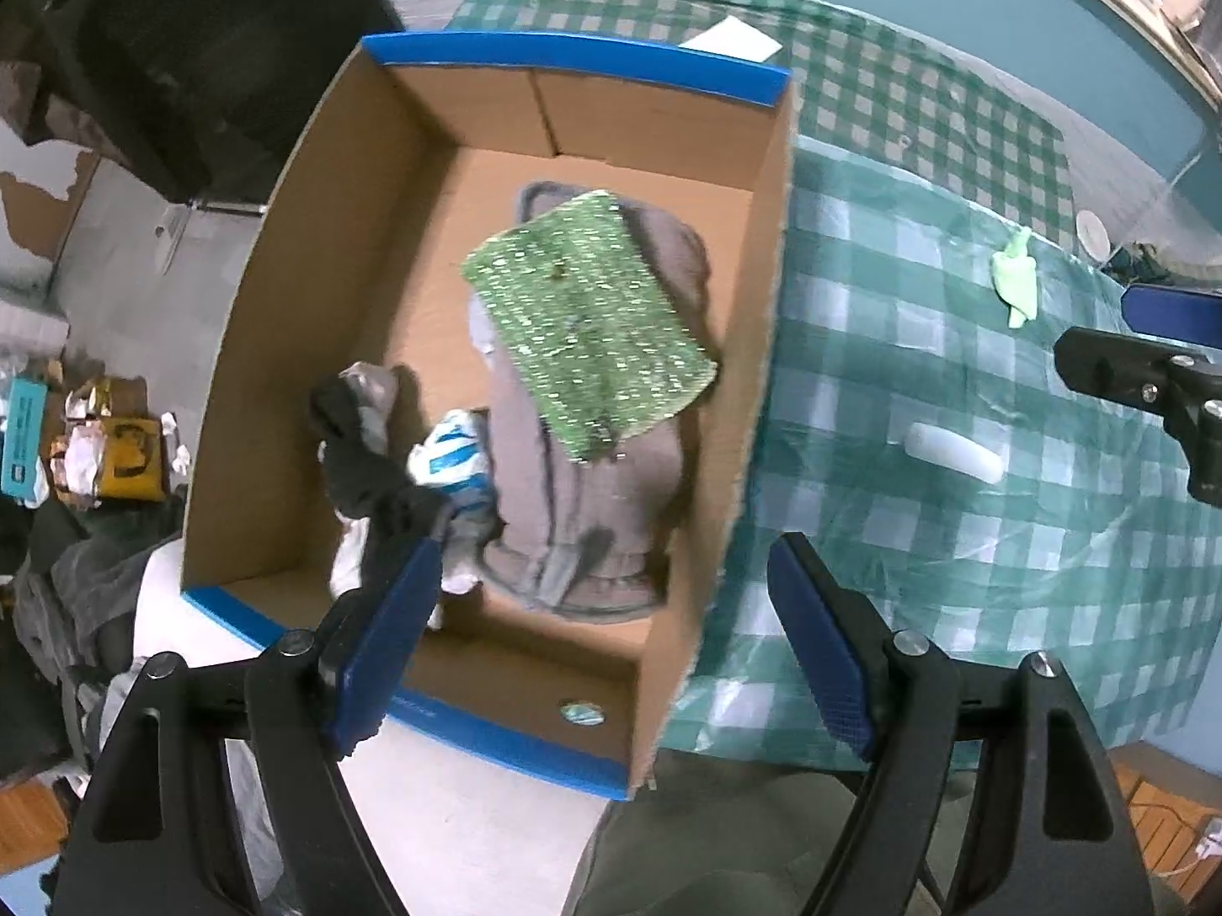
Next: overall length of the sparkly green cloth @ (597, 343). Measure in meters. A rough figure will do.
Approx. 0.11 meters
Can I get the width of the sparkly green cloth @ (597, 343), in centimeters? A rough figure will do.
Approx. 7 centimeters
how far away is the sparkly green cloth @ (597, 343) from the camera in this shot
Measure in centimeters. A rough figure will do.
Approx. 22 centimeters
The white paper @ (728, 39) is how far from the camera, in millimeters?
Approx. 672 millimeters
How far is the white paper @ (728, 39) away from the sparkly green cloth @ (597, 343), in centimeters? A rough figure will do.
Approx. 75 centimeters
